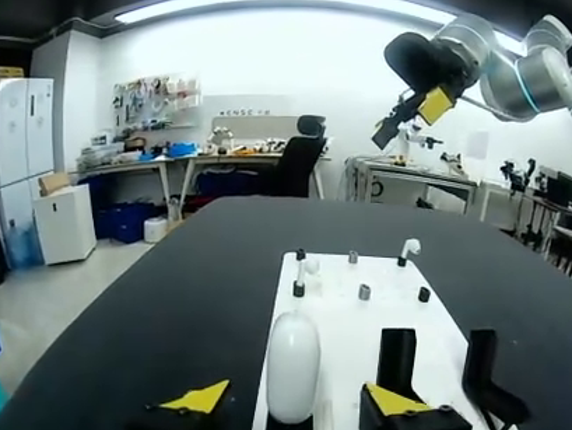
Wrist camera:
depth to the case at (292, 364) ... 0.4 ft
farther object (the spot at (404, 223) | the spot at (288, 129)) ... The spot at (288, 129)
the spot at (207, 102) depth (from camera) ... 9.8 ft
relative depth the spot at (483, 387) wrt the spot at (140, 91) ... -9.3 ft
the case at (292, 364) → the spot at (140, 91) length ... 12.1 ft
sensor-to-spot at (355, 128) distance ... 9.7 ft
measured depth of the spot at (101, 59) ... 9.6 ft
